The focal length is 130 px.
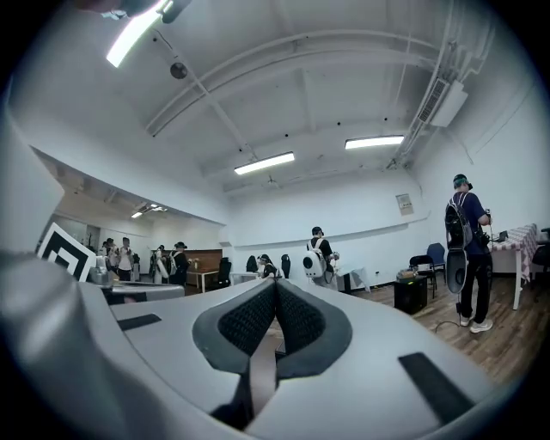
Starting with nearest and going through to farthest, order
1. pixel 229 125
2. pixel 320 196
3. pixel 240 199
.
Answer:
pixel 229 125, pixel 320 196, pixel 240 199

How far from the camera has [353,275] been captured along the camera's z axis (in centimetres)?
260.1

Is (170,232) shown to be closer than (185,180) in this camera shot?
No

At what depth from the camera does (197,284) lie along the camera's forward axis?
4005 mm

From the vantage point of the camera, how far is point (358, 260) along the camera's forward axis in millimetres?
2983

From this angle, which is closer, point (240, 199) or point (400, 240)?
point (400, 240)

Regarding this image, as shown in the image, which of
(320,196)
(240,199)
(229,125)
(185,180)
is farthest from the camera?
(240,199)

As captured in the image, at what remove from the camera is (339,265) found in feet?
10.174

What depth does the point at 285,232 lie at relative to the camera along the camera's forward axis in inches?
146.42

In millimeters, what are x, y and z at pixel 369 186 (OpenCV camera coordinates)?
(2514, -839, 3230)

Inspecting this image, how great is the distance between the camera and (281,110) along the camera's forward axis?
2.016m

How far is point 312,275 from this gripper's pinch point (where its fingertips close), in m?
2.083

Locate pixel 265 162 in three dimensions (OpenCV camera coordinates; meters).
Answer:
(-0.293, -1.075, 2.492)

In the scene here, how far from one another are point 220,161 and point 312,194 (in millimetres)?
2706

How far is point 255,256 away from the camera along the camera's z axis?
12.608ft

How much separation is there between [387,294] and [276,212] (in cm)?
356.2

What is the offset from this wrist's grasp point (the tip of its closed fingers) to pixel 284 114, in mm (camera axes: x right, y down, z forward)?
(86, -1980, 2000)

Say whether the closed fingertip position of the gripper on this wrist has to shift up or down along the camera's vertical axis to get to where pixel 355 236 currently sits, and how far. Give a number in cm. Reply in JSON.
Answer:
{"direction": "down", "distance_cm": 47.5}

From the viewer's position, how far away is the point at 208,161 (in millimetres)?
3071

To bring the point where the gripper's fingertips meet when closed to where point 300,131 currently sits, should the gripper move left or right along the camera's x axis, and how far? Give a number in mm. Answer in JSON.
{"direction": "right", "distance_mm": 443}

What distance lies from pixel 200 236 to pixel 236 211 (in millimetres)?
1853

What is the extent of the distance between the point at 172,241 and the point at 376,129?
8.280 meters

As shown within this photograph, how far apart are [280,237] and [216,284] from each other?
2522 millimetres

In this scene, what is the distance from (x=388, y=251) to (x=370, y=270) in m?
0.673

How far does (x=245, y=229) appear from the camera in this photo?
13.452ft

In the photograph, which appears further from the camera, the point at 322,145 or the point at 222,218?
the point at 222,218

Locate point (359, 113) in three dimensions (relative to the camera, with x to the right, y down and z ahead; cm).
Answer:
(157.5, -204.9, 193.9)
